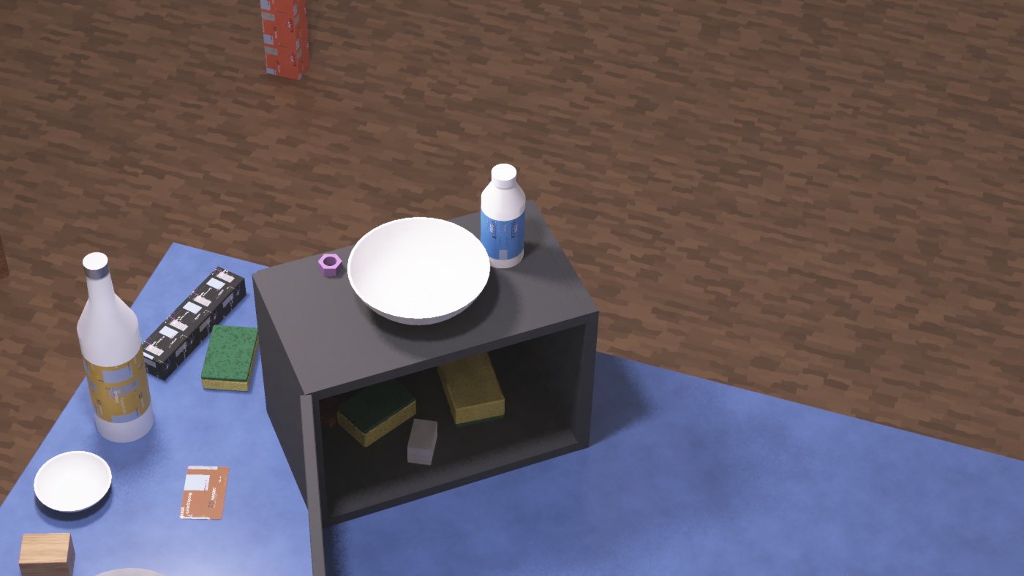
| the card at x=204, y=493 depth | 2.52 meters |
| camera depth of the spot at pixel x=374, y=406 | 2.57 meters |
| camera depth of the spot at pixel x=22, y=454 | 3.71 meters |
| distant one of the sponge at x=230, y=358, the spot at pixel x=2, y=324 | the spot at pixel x=2, y=324 |
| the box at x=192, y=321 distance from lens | 2.69 meters |
